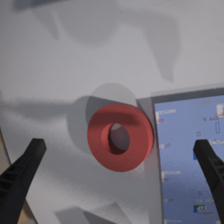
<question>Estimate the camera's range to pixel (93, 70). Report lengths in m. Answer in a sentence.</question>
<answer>From the viewpoint of this photo, pixel (93, 70) is 0.203 m away.</answer>
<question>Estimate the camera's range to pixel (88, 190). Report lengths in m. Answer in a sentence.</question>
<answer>From the viewpoint of this photo, pixel (88, 190) is 0.222 m away.</answer>
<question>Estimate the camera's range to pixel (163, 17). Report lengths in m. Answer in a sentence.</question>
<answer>From the viewpoint of this photo, pixel (163, 17) is 0.158 m away.</answer>
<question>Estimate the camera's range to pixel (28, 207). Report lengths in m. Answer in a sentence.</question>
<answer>From the viewpoint of this photo, pixel (28, 207) is 0.439 m away.</answer>
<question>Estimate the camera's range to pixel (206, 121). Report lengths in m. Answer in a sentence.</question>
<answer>From the viewpoint of this photo, pixel (206, 121) is 0.139 m away.</answer>
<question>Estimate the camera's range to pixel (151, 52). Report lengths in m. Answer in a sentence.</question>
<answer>From the viewpoint of this photo, pixel (151, 52) is 0.168 m away.</answer>
